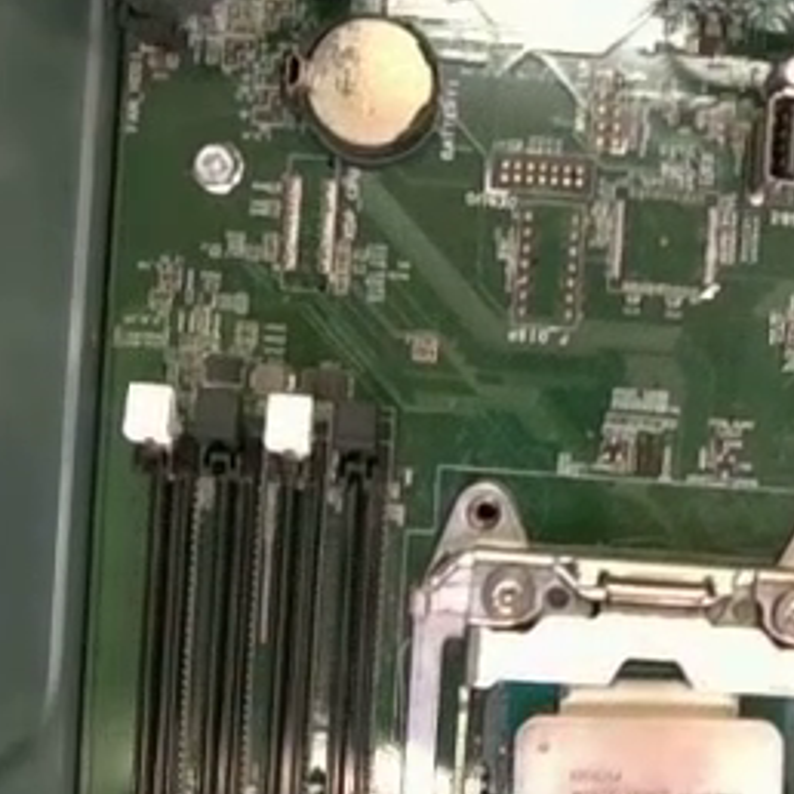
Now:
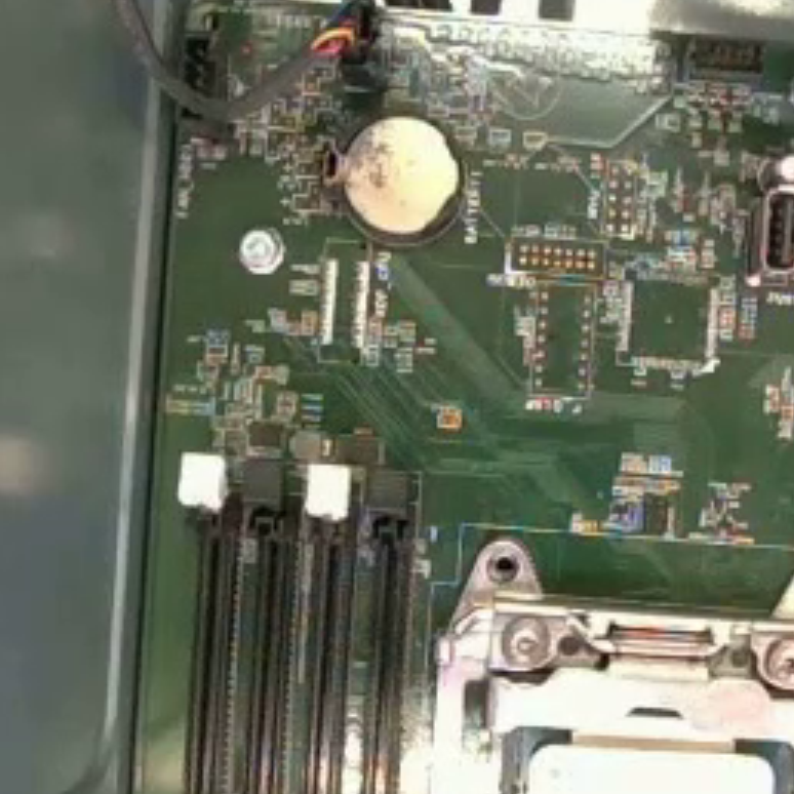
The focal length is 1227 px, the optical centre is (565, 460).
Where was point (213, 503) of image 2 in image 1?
[163, 438]
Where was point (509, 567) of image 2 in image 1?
[491, 513]
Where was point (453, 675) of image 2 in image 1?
[430, 630]
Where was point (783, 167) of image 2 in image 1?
[788, 71]
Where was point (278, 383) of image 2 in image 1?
[237, 312]
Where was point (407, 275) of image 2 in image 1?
[379, 194]
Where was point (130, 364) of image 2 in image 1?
[74, 291]
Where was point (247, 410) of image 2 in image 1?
[204, 342]
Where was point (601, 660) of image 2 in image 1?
[592, 610]
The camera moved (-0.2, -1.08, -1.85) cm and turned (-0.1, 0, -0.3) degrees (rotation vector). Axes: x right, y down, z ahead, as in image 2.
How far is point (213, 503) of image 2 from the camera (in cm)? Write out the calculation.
Match in image 1: (163, 438)
Lens distortion: small
Without the rotation = (163, 438) rotated by (0.1, 0, 0.3) degrees = (163, 434)
Disparity in y = 434 - 503 = -69 px
Pixels from centre = 434 - 460 = -26 px
Depth = (focal length · move down - pixels from centre · move ahead) / disparity = (1227 · (-1.08) - (-26) · (-1.85)) / (-69) = (-1325.16 - 48.1) / (-69) = -1373.26 / (-69) = 19.9 cm
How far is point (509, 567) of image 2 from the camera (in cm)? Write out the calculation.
Match in image 1: (491, 513)
Lens distortion: small
Without the rotation = (491, 513) rotated by (0.1, 0, 0.3) degrees = (491, 510)
Disparity in y = 510 - 567 = -57 px
Pixels from centre = 510 - 460 = 50 px
Depth = (focal length · move down - pixels from centre · move ahead) / disparity = (1227 · (-1.08) - 50 · (-1.85)) / (-57) = (-1325.16 - (-92.5)) / (-57) = -1232.66 / (-57) = 21.6 cm
